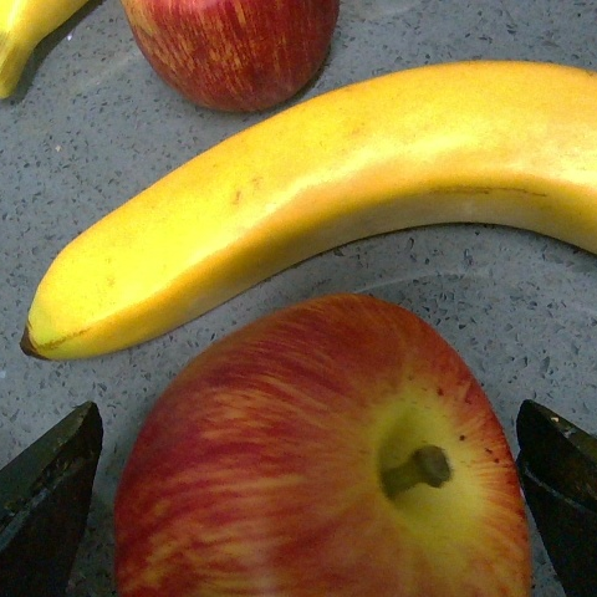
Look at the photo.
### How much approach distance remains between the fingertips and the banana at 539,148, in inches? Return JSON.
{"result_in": 1.5}

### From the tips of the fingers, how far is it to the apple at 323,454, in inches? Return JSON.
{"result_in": 1.2}

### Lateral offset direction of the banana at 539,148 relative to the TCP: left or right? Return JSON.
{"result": "right"}

